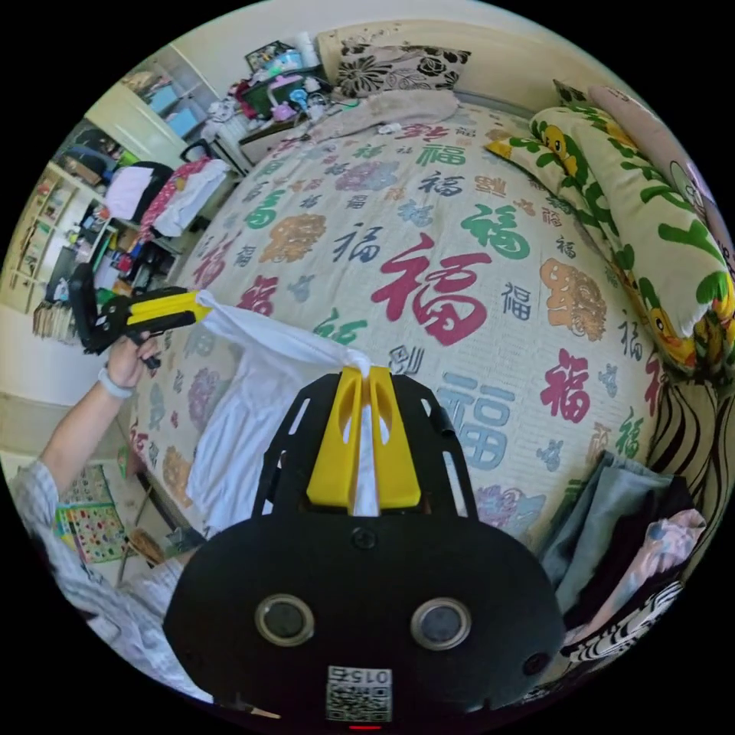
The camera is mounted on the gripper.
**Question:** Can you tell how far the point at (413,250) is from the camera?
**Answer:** 13.1 inches

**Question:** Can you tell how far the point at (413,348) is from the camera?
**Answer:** 12.1 inches

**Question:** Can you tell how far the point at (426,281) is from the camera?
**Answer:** 12.6 inches

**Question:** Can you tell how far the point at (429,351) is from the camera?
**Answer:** 11.9 inches

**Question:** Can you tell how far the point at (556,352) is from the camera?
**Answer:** 10.3 inches

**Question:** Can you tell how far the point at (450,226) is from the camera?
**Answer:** 12.9 inches

